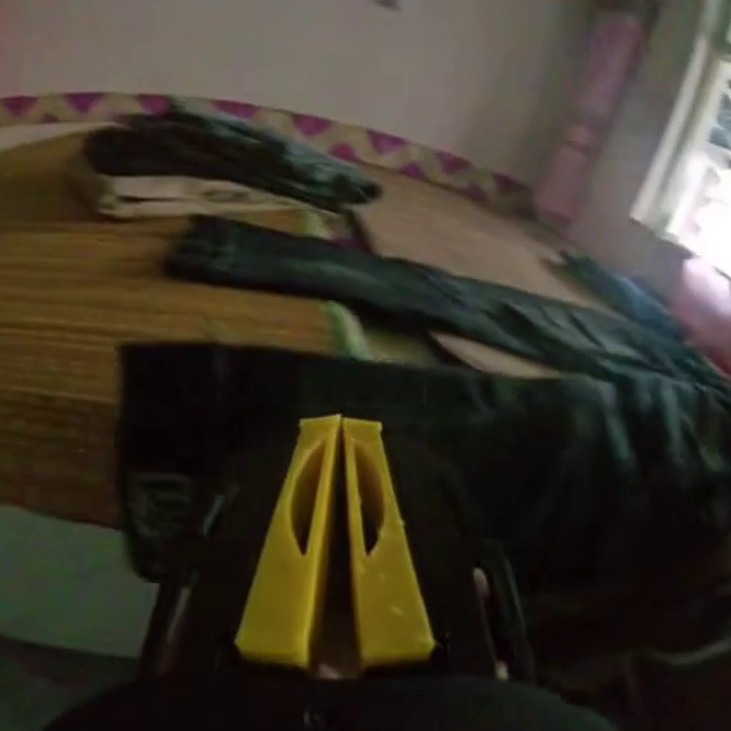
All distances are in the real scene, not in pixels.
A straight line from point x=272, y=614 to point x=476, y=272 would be 77.9 cm long.
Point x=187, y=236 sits 42.8 cm from the camera.
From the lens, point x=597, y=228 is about 215.3 cm away.
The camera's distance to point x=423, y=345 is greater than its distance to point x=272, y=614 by 38.5 cm.
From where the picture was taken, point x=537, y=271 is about 100.8 cm away.
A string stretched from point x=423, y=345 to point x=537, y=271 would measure 73.1 cm.
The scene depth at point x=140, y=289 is 32.5 cm.
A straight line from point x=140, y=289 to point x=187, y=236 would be 13.2 cm long.
